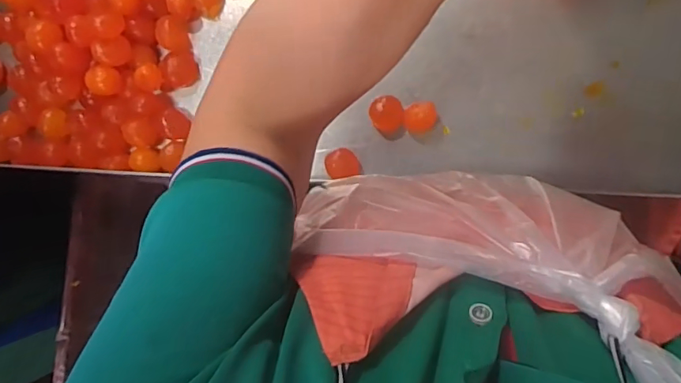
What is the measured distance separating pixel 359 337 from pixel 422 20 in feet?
0.524

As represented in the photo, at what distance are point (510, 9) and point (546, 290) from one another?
0.314m

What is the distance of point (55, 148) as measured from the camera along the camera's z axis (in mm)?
503

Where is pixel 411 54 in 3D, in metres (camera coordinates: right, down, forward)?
(0.069, -0.132, 0.476)

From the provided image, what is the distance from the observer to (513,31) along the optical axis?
46.6 centimetres

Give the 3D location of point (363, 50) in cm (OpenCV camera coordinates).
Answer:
(1.2, -7.1, 25.0)

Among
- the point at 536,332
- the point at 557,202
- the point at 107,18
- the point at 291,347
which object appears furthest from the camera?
the point at 107,18

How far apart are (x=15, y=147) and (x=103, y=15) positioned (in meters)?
0.163

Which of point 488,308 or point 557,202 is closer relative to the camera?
point 488,308

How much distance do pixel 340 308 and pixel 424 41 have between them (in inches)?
12.48

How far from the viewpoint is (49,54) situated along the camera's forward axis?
47.9cm

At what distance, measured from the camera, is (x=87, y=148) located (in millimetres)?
498

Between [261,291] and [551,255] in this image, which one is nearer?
[261,291]

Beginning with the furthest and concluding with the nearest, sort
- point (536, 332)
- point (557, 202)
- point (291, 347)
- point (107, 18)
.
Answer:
point (107, 18) > point (557, 202) > point (536, 332) > point (291, 347)

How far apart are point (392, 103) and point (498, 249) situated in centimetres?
22.7

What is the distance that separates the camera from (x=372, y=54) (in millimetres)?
255

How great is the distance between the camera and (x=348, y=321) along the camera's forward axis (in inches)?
9.31

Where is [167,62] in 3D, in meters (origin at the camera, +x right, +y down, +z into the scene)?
(-0.170, -0.127, 0.491)

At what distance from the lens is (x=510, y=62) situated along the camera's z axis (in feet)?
1.537

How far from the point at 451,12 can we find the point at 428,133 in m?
0.117

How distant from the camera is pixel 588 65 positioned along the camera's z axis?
45.9 centimetres

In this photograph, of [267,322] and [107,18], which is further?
[107,18]

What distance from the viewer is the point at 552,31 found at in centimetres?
46.0
